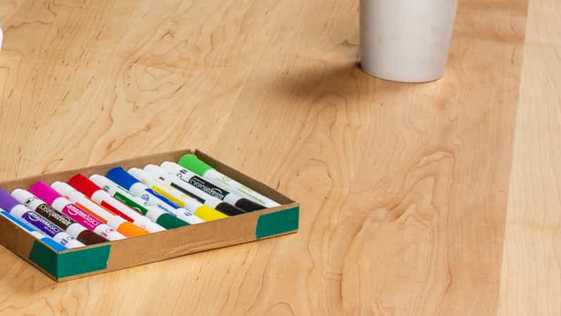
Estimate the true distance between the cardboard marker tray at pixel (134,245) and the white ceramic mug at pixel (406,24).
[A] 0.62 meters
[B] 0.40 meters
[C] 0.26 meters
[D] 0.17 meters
[B]

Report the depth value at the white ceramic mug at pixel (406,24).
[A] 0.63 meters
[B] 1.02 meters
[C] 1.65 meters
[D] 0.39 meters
[C]

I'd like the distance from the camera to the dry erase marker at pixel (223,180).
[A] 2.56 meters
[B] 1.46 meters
[B]

